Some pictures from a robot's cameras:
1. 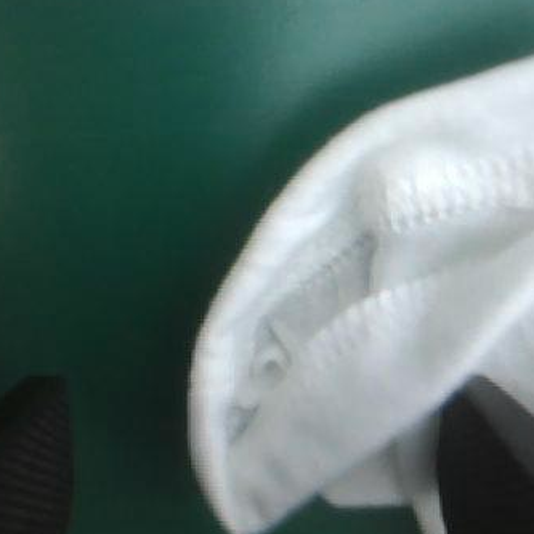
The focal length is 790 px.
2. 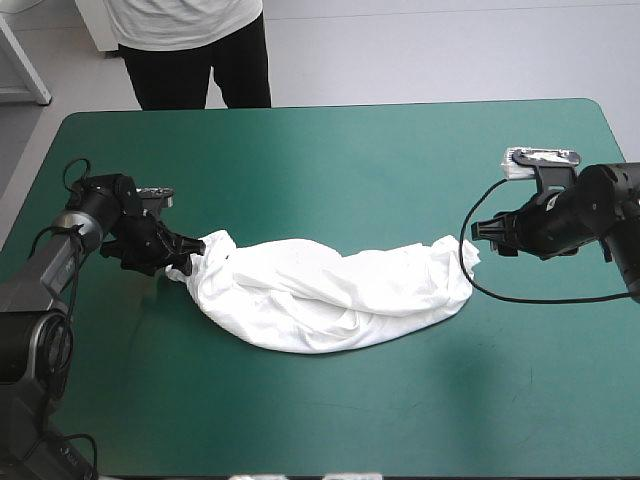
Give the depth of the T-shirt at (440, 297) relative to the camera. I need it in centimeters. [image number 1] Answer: 12.0
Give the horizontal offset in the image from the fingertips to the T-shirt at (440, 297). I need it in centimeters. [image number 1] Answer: right by 2.6
